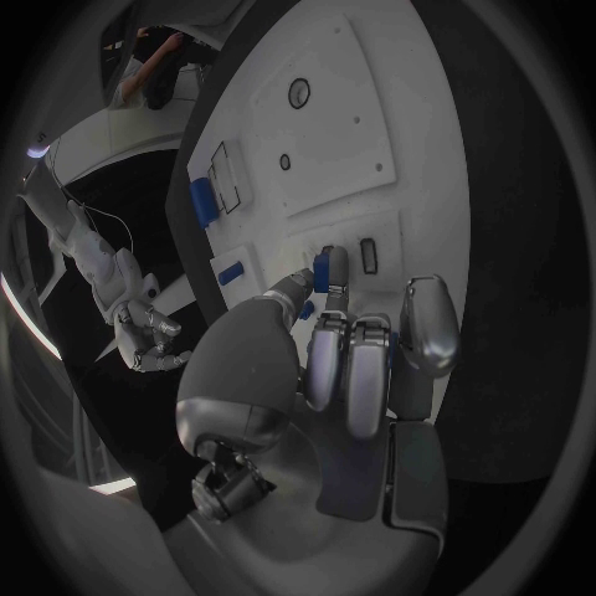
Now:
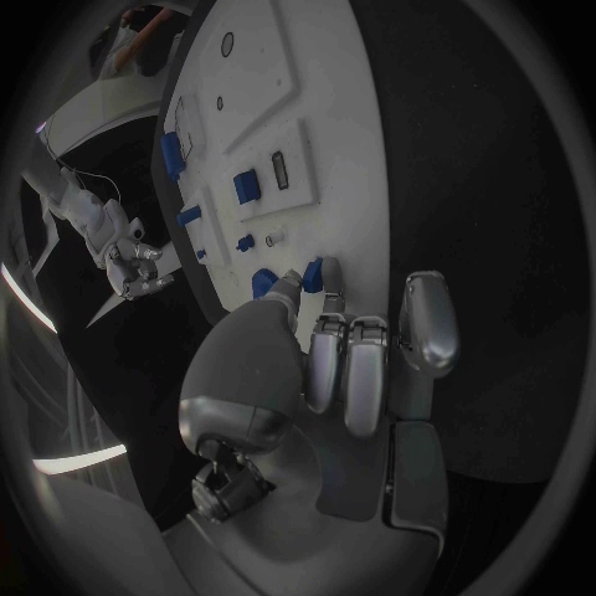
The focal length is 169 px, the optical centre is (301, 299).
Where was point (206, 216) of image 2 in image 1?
[252, 277]
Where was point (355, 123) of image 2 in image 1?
[450, 228]
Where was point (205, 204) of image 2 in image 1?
[251, 264]
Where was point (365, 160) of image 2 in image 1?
[453, 263]
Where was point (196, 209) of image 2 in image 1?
[237, 266]
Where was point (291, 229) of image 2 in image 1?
[367, 307]
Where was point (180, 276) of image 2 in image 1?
[193, 312]
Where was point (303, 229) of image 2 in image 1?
[382, 310]
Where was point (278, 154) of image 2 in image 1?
[370, 242]
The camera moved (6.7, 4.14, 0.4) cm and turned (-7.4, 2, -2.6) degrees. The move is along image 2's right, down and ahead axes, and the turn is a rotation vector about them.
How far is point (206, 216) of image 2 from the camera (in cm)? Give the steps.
In image 1: (252, 277)
Lens distortion: too large to triangulate
Depth by eye ≈ 22.3 cm
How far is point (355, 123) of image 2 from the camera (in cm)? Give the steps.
In image 1: (450, 228)
Lens distortion: too large to triangulate
Depth by eye ≈ 8.0 cm
